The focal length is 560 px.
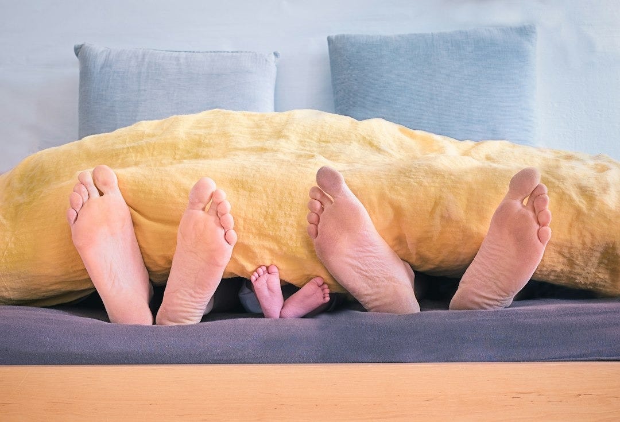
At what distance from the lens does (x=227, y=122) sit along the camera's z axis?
1.25 meters

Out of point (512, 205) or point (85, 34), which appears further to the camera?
point (85, 34)

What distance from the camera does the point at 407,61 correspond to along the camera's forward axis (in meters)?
1.89

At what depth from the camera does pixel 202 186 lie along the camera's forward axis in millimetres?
889

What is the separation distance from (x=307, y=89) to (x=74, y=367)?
1680 mm

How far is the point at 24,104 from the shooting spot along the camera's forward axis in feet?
7.45

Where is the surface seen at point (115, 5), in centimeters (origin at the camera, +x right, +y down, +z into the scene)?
(-81, -86, 232)

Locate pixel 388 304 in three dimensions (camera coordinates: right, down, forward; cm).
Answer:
(13, 15, 92)

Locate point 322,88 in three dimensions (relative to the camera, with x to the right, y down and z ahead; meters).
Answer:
(0.05, -0.49, 2.22)

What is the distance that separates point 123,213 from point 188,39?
4.93 ft

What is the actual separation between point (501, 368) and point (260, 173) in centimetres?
52

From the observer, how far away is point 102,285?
3.02 feet

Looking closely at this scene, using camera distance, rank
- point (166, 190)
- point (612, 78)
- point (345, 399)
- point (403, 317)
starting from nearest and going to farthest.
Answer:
point (345, 399) → point (403, 317) → point (166, 190) → point (612, 78)

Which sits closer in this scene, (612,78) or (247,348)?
(247,348)

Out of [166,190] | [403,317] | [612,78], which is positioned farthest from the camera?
[612,78]

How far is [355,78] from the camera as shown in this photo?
1.93 meters

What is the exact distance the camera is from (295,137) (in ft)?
4.00

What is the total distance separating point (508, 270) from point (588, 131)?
1.57 metres

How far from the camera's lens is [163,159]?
1161 mm

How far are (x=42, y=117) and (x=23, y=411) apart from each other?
1.87 meters

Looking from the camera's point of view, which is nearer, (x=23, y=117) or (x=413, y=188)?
(x=413, y=188)

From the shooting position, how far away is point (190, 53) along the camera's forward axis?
2.01m

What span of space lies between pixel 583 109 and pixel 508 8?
50 cm
